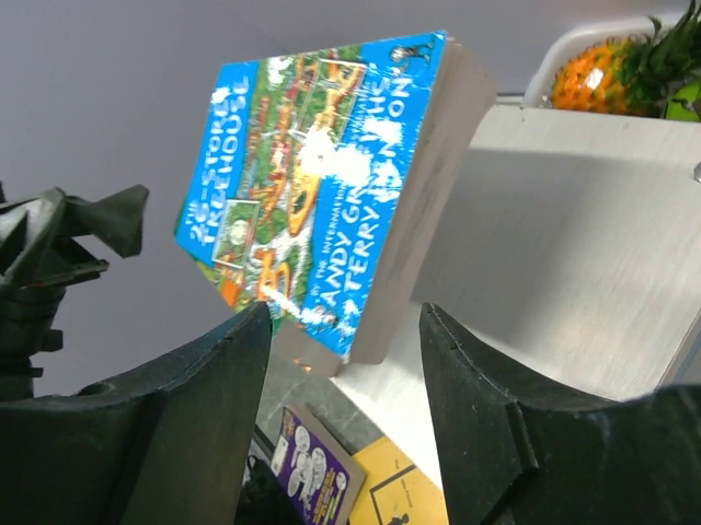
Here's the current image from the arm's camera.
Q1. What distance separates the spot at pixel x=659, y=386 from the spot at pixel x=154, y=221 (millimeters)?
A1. About 774 millimeters

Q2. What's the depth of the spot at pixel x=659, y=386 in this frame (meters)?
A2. About 0.160 meters

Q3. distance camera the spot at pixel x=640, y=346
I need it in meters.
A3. About 0.169 meters

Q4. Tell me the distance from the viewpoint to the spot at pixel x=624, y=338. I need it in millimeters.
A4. About 173 millimeters

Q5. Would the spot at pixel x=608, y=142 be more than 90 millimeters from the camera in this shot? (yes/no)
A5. Yes

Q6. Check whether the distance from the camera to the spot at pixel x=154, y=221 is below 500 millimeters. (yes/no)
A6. No

